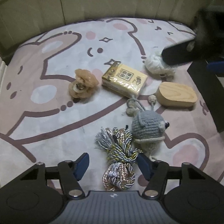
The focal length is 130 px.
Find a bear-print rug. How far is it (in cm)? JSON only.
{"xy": [53, 120], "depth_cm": 20.2}
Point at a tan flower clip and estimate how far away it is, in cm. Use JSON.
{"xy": [82, 85], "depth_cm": 20.4}
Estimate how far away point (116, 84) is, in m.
0.21
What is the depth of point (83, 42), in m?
0.27
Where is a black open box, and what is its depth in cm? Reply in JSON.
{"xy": [217, 96], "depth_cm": 20.8}
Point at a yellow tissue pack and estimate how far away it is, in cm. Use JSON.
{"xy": [124, 80], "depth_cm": 21.2}
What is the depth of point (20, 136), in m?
0.19
